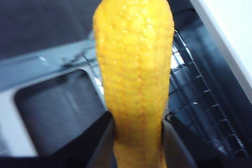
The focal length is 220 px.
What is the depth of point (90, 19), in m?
0.36
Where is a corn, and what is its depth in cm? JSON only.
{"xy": [133, 64], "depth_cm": 9.6}
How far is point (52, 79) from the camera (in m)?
0.29
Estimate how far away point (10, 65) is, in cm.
23.2
